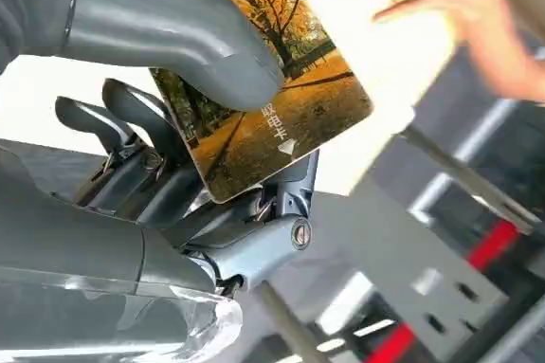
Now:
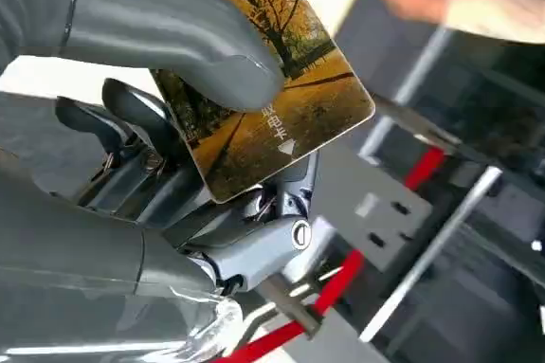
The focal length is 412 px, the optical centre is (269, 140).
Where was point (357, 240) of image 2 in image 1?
[411, 318]
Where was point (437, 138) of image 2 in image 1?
[508, 211]
